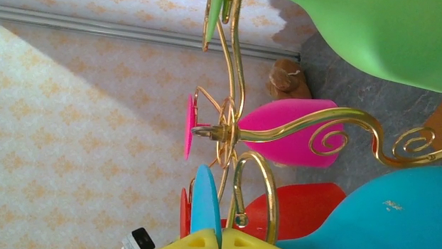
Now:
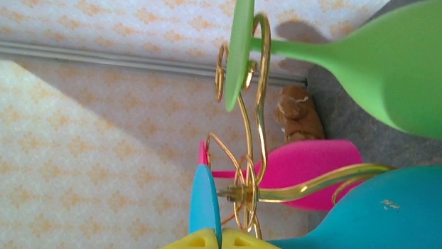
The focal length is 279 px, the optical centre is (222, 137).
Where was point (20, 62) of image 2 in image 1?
[9, 27]
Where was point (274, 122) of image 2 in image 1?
[266, 95]
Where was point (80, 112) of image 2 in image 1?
[72, 80]
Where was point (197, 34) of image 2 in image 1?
[191, 2]
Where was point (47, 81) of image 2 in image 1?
[38, 48]
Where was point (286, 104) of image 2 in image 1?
[277, 75]
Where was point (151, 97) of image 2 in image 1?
[143, 67]
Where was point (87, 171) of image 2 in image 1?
[79, 139]
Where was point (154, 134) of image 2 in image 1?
[147, 104]
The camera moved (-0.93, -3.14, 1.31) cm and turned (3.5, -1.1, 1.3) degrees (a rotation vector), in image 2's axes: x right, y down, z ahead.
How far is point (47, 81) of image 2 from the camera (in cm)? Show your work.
Same point in image 1: (38, 48)
Lens distortion: small
Without the rotation = (38, 48) rotated by (-3.5, 1.1, -1.3) degrees = (47, 71)
Shift in y = 71 - 81 = -10 px
Pixels from centre = 71 - 137 = -66 px
Depth = (focal length * move down - pixels from centre * move ahead) / shift = (279 * (-3.14) - (-66) * 1.31) / (-10) = (-876.06 - (-86.46)) / (-10) = -789.6 / (-10) = 79.0 cm
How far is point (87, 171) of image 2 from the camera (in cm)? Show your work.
Same point in image 1: (79, 139)
Lens distortion: small
Without the rotation = (79, 139) rotated by (-3.5, 1.1, -1.3) degrees = (86, 159)
Shift in y = 159 - 171 = -12 px
Pixels from centre = 159 - 137 = 22 px
Depth = (focal length * move down - pixels from centre * move ahead) / shift = (279 * (-3.14) - 22 * 1.31) / (-12) = (-876.06 - 28.82) / (-12) = -904.88 / (-12) = 75.4 cm
